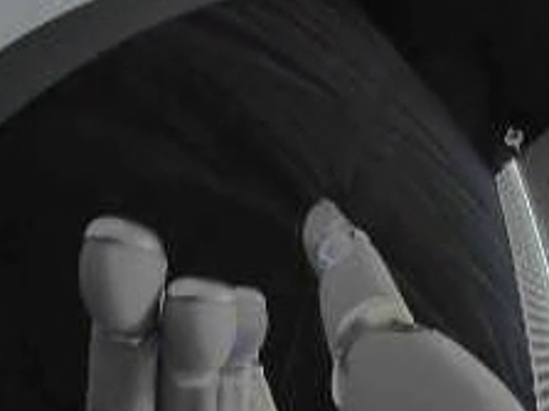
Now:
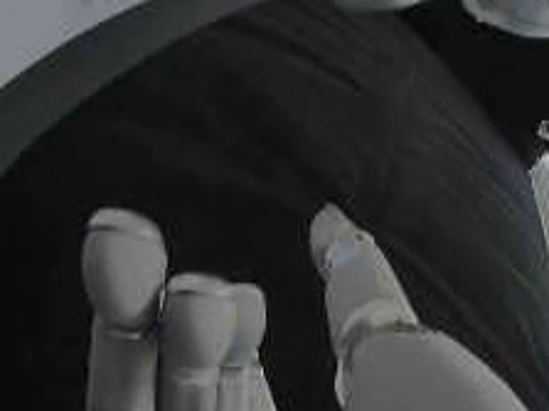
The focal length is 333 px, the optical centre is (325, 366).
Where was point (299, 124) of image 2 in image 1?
[264, 125]
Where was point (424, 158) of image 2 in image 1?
[390, 162]
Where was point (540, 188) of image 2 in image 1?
[505, 193]
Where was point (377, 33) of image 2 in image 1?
[348, 36]
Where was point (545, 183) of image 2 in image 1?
[510, 189]
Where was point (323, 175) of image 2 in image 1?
[290, 177]
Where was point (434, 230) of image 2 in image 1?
[398, 234]
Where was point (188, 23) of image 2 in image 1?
[146, 19]
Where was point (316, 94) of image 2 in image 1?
[282, 95]
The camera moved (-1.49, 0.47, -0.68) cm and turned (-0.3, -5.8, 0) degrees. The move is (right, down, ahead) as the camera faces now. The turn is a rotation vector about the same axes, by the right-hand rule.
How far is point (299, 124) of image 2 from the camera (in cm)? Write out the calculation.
In image 1: (264, 125)
Lens distortion: too large to triangulate
Depth ≈ 98.1 cm
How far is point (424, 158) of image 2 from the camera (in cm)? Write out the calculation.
In image 1: (390, 162)
Lens distortion: too large to triangulate
Depth ≈ 135.0 cm
